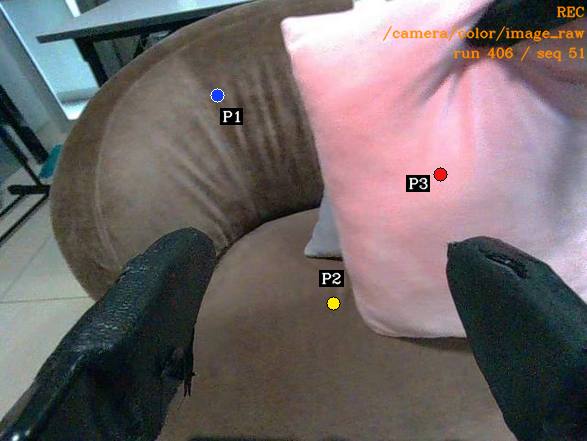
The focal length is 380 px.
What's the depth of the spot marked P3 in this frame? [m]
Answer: Judging by eye, the spot marked P3 is 0.324 m from the camera.
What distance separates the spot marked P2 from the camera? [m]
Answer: The camera's distance to the spot marked P2 comes out to 0.554 m.
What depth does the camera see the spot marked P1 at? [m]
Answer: From the viewpoint of this photo, the spot marked P1 is 0.645 m away.
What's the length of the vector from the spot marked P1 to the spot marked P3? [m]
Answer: The segment joining the spot marked P1 and the spot marked P3 has a length of 0.448 m.
